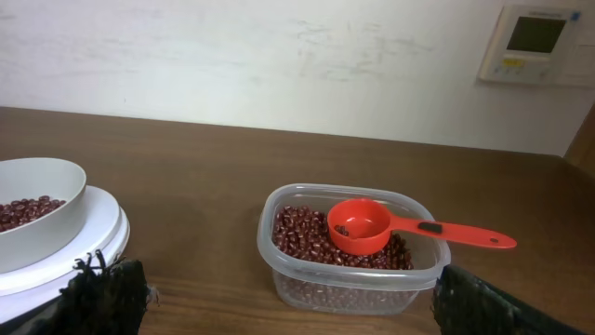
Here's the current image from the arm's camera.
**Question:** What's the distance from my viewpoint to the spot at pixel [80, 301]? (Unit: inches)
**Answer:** 2.6 in

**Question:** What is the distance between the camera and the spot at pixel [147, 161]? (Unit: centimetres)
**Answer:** 47.1 cm

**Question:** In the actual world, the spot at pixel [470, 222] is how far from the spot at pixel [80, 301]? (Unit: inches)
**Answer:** 17.4 in

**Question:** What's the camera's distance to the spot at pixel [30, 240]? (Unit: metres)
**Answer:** 0.235 m

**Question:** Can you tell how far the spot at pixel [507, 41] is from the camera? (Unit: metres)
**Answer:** 0.528 m

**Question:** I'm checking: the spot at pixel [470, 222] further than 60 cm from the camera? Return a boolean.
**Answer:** false

